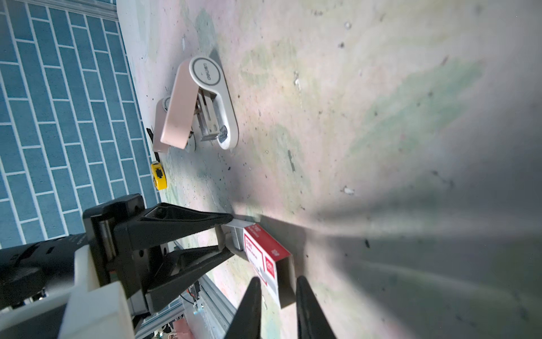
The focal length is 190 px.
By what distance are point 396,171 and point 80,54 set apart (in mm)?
931

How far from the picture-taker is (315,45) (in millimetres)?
85

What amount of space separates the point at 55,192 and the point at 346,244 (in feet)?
2.73

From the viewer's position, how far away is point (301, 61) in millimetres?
93

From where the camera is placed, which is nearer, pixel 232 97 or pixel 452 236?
pixel 452 236

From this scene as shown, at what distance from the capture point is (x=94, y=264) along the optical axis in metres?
0.12

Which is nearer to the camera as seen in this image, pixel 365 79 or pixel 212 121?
pixel 365 79

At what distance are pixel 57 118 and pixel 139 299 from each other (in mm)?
756

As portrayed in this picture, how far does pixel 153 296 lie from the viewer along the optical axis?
135 millimetres

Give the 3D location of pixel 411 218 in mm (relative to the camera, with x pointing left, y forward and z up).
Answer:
(-49, 69, -14)

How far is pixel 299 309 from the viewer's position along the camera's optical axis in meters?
0.08

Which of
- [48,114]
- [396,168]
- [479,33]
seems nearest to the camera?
[479,33]

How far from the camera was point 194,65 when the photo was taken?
0.14 m

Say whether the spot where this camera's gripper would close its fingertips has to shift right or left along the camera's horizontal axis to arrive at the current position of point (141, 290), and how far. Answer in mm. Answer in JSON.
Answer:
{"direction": "left", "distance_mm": 91}

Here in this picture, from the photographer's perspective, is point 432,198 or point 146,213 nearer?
point 432,198

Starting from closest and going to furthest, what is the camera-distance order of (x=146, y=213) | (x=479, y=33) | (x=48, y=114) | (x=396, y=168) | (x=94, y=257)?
(x=479, y=33)
(x=396, y=168)
(x=94, y=257)
(x=146, y=213)
(x=48, y=114)

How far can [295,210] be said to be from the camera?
117mm

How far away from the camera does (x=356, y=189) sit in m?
0.08

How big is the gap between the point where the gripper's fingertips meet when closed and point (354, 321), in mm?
46

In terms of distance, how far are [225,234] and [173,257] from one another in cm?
5.8

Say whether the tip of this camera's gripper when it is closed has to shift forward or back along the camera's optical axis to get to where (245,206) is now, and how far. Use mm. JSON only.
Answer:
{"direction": "forward", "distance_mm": 76}

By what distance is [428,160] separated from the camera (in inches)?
2.43

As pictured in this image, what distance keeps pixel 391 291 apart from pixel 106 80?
2.980 feet

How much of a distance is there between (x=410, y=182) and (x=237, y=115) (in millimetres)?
122

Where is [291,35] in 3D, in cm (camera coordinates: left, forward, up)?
(-0.8, 9.4, 6.6)

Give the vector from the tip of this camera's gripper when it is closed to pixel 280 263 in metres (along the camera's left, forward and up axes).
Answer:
(-0.004, 0.012, 0.006)

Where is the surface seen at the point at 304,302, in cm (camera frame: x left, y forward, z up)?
(-1.1, 7.5, -4.6)
